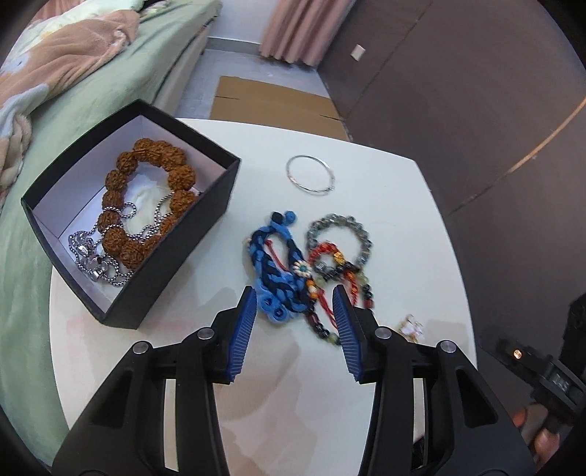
Query: Figure out the depth difference between the point at [218, 110] and the closer point at [379, 319]
Result: 0.664 m
Query: In terms of distance from the camera, does the point at [164, 230] exceed the point at [197, 88]? Reply YES or NO.
Result: NO
Query: Estimate, in the real 3D scene, the distance from the point at [379, 319] to the point at [323, 307].
Result: 0.059 m
Query: how far apart the point at [253, 58] and the point at [371, 401]
Result: 1.745 m
Query: Camera-wise, the point at [253, 58] or the point at [371, 401], which is closer?
Result: the point at [371, 401]
Query: Are the camera and the point at [323, 307] less than 0.07 m apart? Reply YES or NO.
Result: NO
